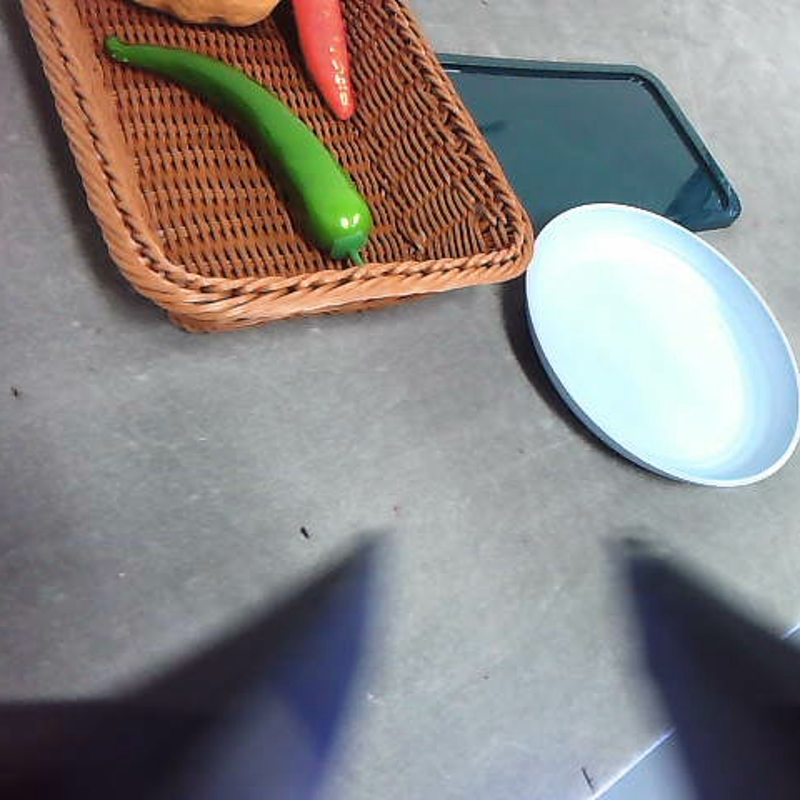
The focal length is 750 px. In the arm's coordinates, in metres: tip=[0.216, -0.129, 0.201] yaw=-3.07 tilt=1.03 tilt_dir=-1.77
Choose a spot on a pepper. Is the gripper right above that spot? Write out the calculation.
Pepper: pixel (259, 125)
Going straight down, the gripper lands at: (287, 756)
Offset right in the picture: about -0.068 m
Offset up in the picture: about 0.272 m
Picture right, in the arm's axes = (cos(yaw), sin(yaw)) = (cos(-3.07), sin(-3.07)) = (-0.997, -0.072)
Picture up, in the arm's axes = (-sin(yaw), cos(yaw)) = (0.072, -0.997)
Move = offset right * picture right + offset up * picture up = -0.068 * (-0.997, -0.072) + 0.272 * (0.072, -0.997) = (0.087, -0.266) m
New position = tip + move = (0.216, -0.129) + (0.087, -0.266) = (0.303, -0.395) m
Length of the move = sqrt(0.087^2 + (-0.266)^2) = 0.280 m
Lined up (within 0.02 m)? 0.280 >= 0.02, so no
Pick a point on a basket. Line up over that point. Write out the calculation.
Basket: pixel (159, 275)
Going straight down, the gripper lands at: (287, 756)
Offset right in the picture: about -0.084 m
Offset up in the picture: about 0.142 m
Picture right, in the arm's axes = (cos(yaw), sin(yaw)) = (cos(-3.07), sin(-3.07)) = (-0.997, -0.072)
Picture up, in the arm's axes = (-sin(yaw), cos(yaw)) = (0.072, -0.997)
Move = offset right * picture right + offset up * picture up = -0.084 * (-0.997, -0.072) + 0.142 * (0.072, -0.997) = (0.094, -0.136) m
New position = tip + move = (0.216, -0.129) + (0.094, -0.136) = (0.310, -0.265) m
Length of the move = sqrt(0.094^2 + (-0.136)^2) = 0.165 m
Lined up before moving (within 0.02 m)? 0.165 >= 0.02, so no
